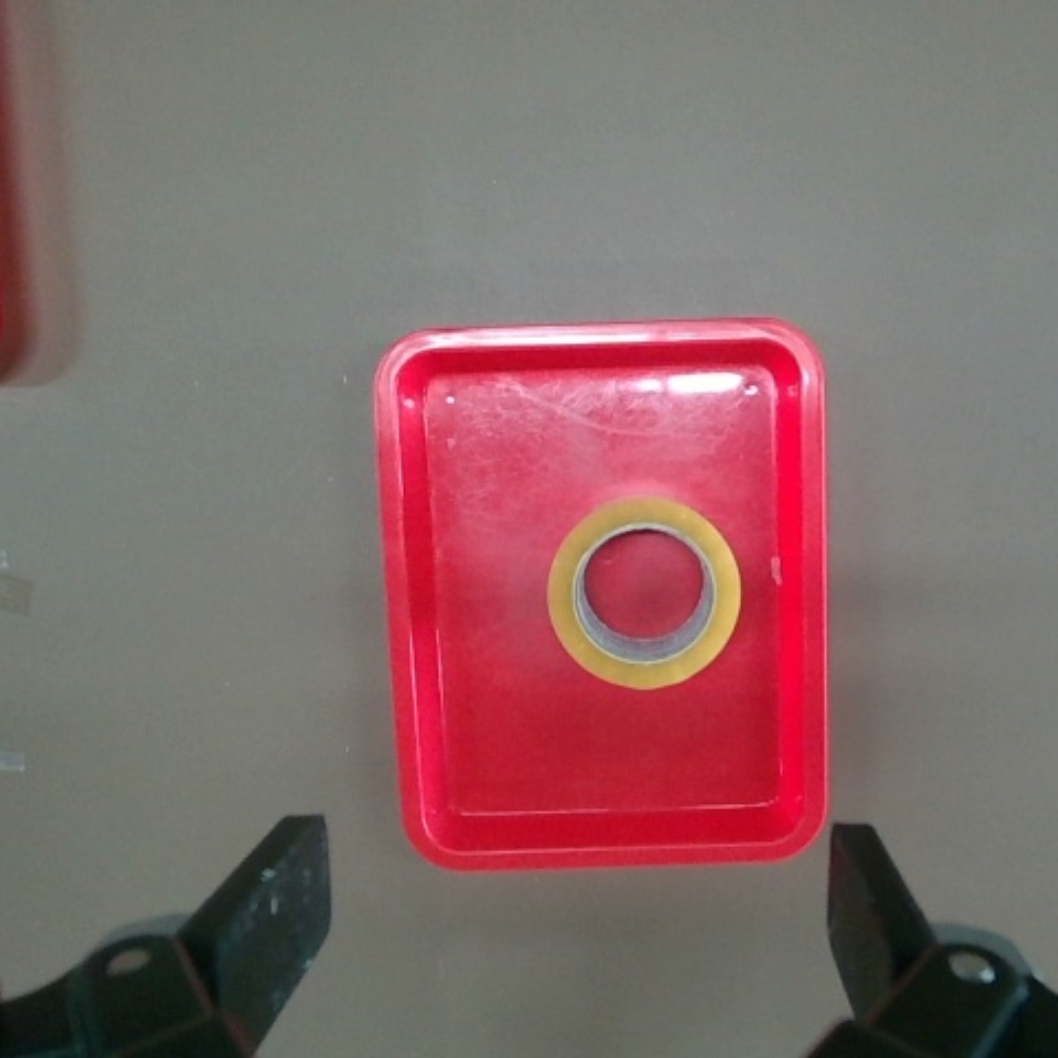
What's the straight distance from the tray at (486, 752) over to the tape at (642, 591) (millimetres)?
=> Approx. 148 millimetres.
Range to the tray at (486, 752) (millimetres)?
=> Approx. 557 millimetres.
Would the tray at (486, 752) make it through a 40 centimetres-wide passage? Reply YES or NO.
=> YES.
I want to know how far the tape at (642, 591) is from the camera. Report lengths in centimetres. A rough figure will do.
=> Approx. 55 centimetres.
